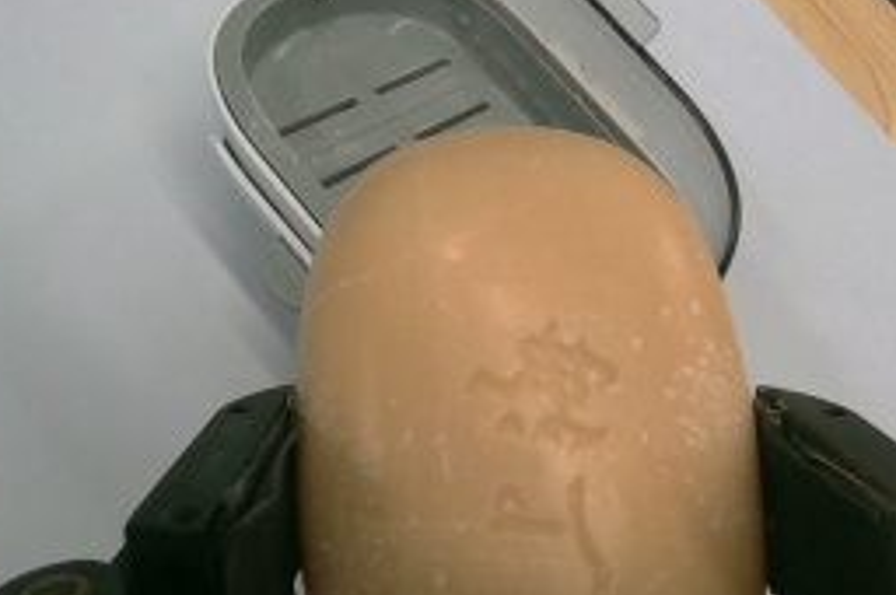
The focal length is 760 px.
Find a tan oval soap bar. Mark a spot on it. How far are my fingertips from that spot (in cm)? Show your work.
Where the fingertips would meet: at (524, 442), depth ≈ 11.2 cm
Tan oval soap bar: at (533, 544), depth ≈ 7.5 cm
Forward = object depth - fingertip depth = 7.5 - 11.2 = -3.7 cm
Right of the fingertips ≈ -0.2 cm
Down from the fingertips ≈ 0.8 cm
Total distance = √(forward² + right² + down²) = √((-3.7)² + (-0.2)² + 0.8²) = 3.8 cm
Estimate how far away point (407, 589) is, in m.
0.08
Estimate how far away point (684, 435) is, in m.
0.08
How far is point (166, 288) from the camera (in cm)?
20.6
